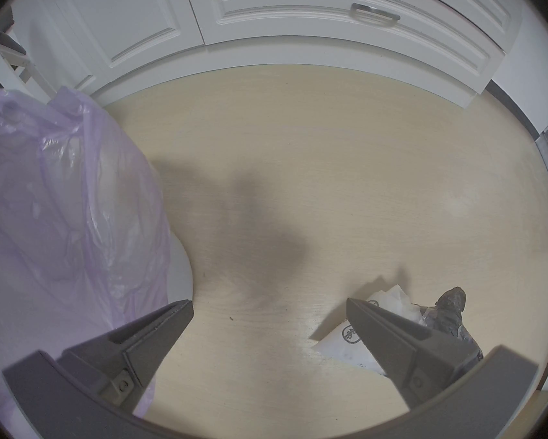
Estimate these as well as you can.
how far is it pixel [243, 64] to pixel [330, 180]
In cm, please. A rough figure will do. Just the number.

42

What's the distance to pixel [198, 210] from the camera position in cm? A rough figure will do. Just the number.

23

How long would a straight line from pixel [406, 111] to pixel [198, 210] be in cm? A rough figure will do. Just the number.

47

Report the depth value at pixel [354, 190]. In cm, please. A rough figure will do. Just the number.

22

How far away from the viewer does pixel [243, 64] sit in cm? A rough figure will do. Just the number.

35

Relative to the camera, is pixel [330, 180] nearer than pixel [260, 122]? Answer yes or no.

Yes

